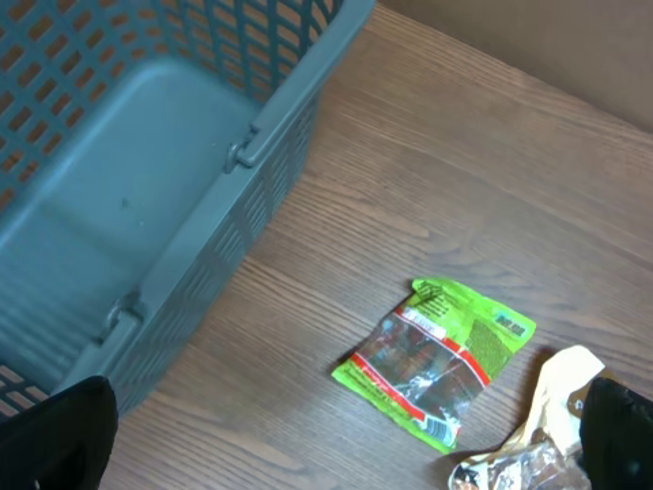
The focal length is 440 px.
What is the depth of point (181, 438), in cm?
45.0
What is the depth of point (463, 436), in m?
0.46
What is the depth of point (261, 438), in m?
0.45
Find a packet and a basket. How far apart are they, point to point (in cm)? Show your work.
Packet: pixel (441, 346), depth ~ 44.3 cm
Basket: pixel (109, 115), depth ~ 50.8 cm
Gap across the image ~ 44.7 cm
Depth gap = 50.8 - 44.3 = 6.5 cm
Distance = sqrt(gap across the image**2 + depth gap**2) = sqrt(44.7**2 + 6.5**2) = 45.2 cm
